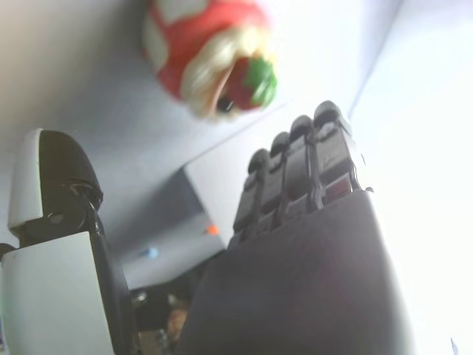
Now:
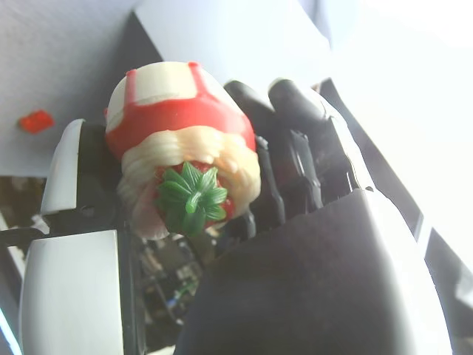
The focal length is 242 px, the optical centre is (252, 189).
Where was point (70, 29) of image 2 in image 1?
[113, 190]
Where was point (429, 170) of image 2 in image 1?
[458, 298]
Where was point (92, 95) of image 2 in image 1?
[113, 235]
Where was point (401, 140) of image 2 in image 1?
[425, 263]
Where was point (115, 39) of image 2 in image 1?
[157, 190]
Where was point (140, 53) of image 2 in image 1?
[177, 196]
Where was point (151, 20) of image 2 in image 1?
[205, 183]
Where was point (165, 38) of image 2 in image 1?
[220, 204]
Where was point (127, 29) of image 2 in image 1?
[171, 182]
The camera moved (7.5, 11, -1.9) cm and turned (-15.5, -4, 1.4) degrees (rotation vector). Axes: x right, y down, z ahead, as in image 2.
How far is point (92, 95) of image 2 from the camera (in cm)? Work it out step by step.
Match in image 1: (113, 235)
Lens distortion: small
With the camera's turn undone = (113, 235) rotated by (15.5, 4, -1.4) degrees = (137, 171)
Disparity in y = 171 - 95 = 76 px
Pixels from centre = 171 - 189 = -18 px
Depth = (focal length * move down - pixels from centre * move ahead) / disparity = (242 * 11 - (-18) * (-1.9)) / 76 = (2662 - 34.2) / 76 = 2627.8 / 76 = 34.6 cm
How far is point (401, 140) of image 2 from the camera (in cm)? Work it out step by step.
Match in image 1: (425, 263)
Lens distortion: small
With the camera's turn undone = (425, 263) rotated by (15.5, 4, -1.4) degrees = (445, 193)
Disparity in y = 193 - 140 = 53 px
Pixels from centre = 193 - 189 = 4 px
Depth = (focal length * move down - pixels from centre * move ahead) / disparity = (242 * 11 - 4 * (-1.9)) / 53 = (2662 - (-7.6)) / 53 = 2669.6 / 53 = 50.4 cm
